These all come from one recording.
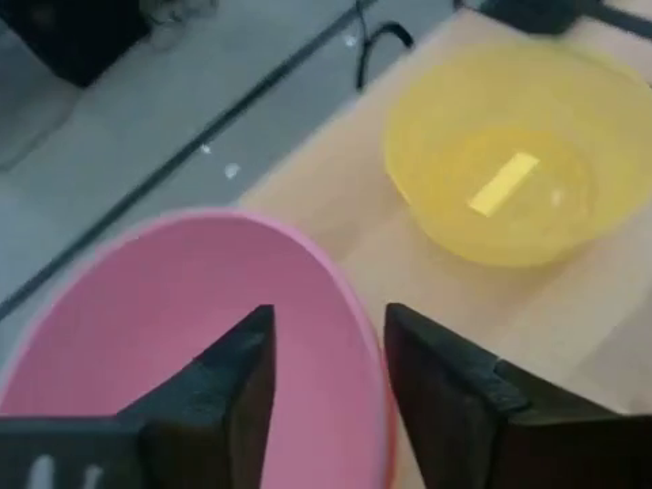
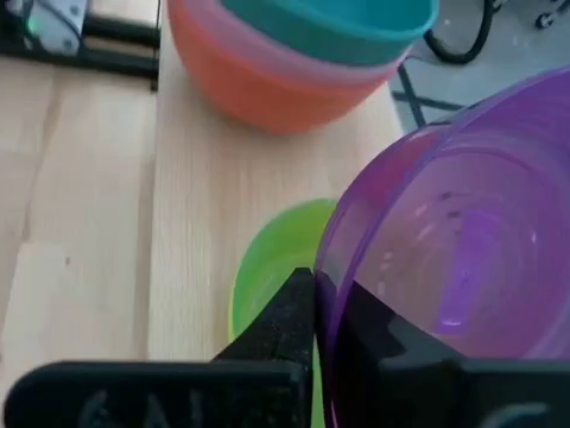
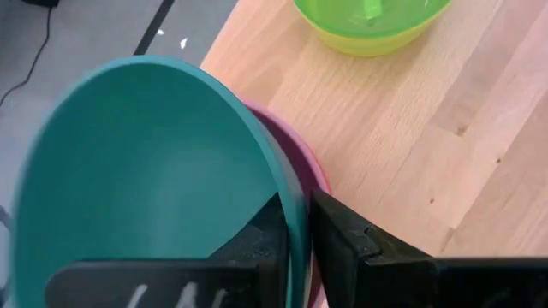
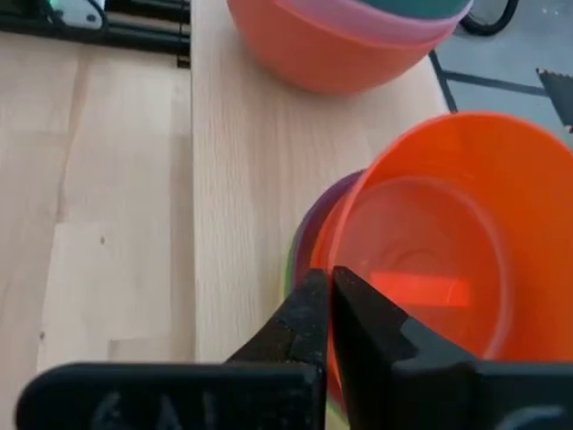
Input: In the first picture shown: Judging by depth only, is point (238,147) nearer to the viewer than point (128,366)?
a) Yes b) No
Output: b)
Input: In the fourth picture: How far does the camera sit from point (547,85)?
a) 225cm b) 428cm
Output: a)
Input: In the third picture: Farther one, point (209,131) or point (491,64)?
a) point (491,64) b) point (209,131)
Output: a)
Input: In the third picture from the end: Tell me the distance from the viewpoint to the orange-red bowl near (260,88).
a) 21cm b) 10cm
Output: a)
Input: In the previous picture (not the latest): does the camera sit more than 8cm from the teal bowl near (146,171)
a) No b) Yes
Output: b)
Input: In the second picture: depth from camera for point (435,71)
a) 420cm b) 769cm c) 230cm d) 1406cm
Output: c)
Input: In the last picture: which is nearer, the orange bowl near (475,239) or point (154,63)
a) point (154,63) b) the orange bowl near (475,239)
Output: b)
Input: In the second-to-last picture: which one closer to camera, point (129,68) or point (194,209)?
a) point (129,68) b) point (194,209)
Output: a)
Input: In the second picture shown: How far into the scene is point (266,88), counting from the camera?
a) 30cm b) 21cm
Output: b)
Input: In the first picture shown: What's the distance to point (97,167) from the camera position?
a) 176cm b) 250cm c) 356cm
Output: a)
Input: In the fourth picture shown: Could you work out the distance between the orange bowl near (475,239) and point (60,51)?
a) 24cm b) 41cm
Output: b)
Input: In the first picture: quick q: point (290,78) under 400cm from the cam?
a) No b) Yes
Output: b)
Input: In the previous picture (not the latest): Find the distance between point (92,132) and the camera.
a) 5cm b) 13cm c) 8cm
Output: b)
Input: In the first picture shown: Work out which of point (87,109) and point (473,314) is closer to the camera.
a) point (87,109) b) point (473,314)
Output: b)
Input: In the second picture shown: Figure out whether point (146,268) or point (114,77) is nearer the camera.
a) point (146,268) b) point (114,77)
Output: a)
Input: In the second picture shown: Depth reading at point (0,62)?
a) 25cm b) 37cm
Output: b)
